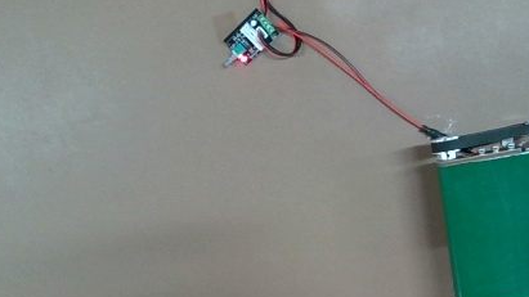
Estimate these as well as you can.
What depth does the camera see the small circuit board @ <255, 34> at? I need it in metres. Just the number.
0.518
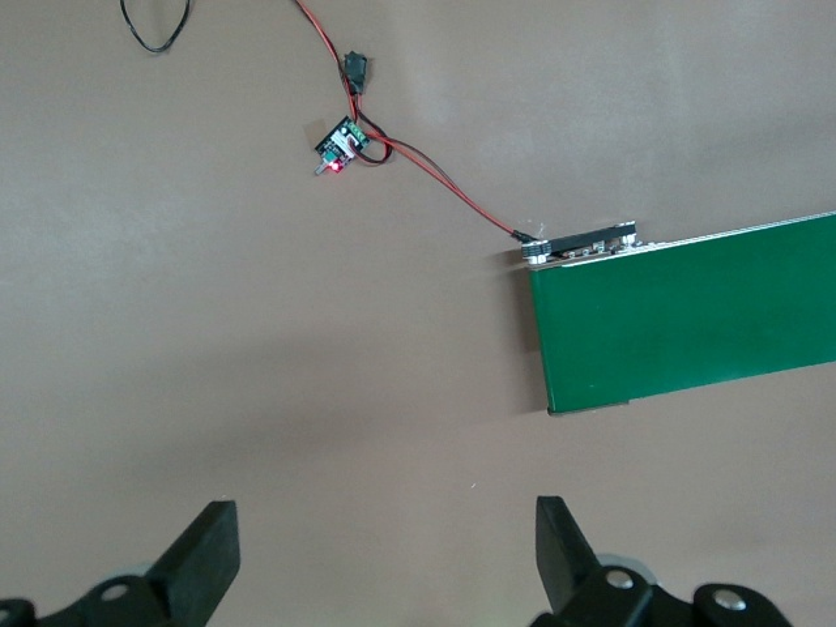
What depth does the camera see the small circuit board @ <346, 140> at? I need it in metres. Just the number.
0.528
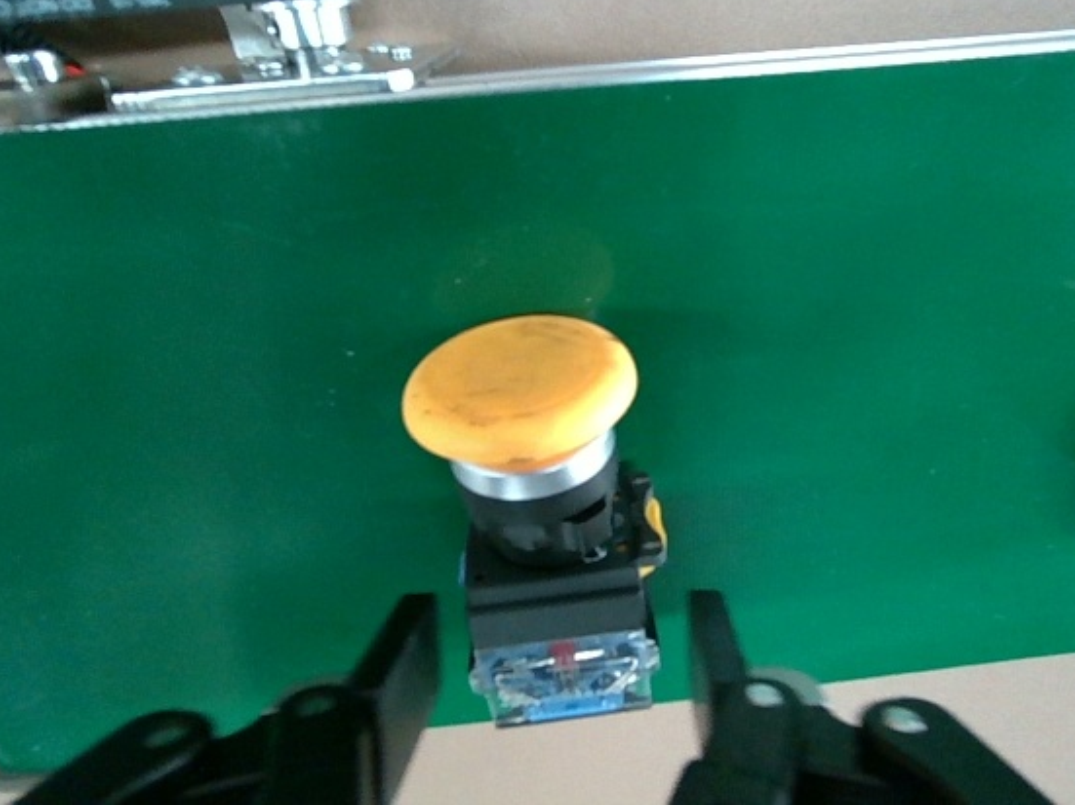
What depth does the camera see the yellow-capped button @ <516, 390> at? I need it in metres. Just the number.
0.125
